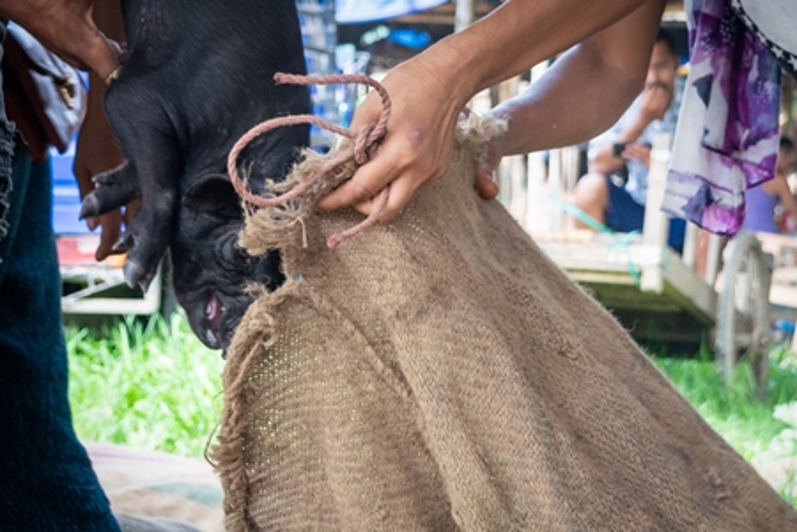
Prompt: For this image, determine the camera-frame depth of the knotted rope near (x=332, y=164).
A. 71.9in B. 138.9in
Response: A

